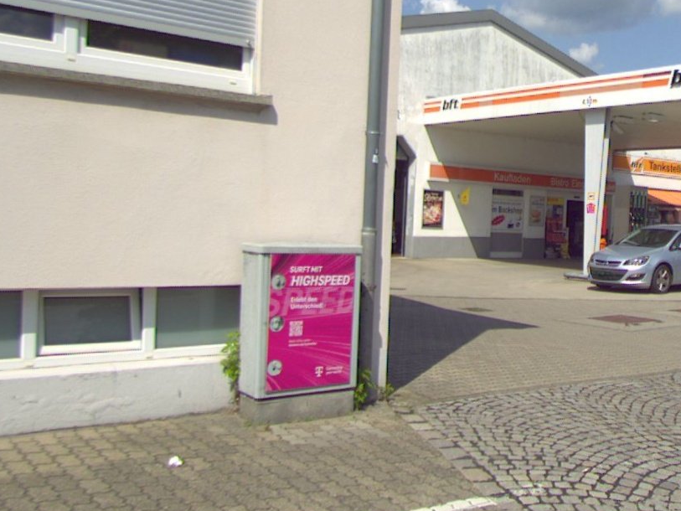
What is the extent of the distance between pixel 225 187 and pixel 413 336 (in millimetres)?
4650

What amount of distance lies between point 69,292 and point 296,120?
5.99 feet

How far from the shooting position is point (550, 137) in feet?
95.4

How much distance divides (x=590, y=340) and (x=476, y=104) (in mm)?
15266

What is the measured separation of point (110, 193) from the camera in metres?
5.43

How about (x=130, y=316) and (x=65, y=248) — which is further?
(x=130, y=316)

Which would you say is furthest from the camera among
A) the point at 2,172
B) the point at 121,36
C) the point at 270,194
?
the point at 270,194

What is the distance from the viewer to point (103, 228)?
5.43 metres

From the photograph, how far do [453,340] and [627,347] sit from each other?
2060mm

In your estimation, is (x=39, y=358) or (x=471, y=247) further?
(x=471, y=247)

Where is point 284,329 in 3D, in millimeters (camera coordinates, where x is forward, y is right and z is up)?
(5630, -345, -465)

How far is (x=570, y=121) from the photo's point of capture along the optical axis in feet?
77.8

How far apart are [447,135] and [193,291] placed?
2205 cm

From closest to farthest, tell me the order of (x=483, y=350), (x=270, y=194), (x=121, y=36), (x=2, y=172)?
(x=2, y=172), (x=121, y=36), (x=270, y=194), (x=483, y=350)

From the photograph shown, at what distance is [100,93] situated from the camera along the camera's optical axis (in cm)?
536

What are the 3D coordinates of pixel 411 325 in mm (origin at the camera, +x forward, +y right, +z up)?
(10876, 949, -878)

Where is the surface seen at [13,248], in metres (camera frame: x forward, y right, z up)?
(5.21, -1.83, 0.04)

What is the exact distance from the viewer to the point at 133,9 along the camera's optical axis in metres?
5.51

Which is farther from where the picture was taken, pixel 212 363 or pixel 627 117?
pixel 627 117

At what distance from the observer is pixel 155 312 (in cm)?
578

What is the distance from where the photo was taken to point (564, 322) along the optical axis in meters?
12.1

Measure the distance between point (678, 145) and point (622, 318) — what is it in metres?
18.8

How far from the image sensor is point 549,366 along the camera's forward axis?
8.01 metres
